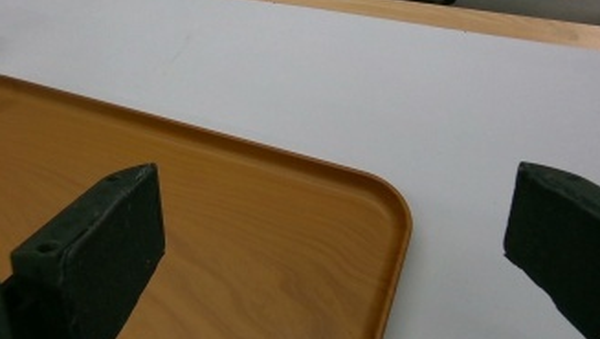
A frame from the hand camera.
- distance camera to the spot at pixel (x=494, y=6) (cm): 159.5
- distance camera to the spot at pixel (x=419, y=261) (cm): 20.9
- distance camera to the spot at pixel (x=221, y=224) (cm): 22.7
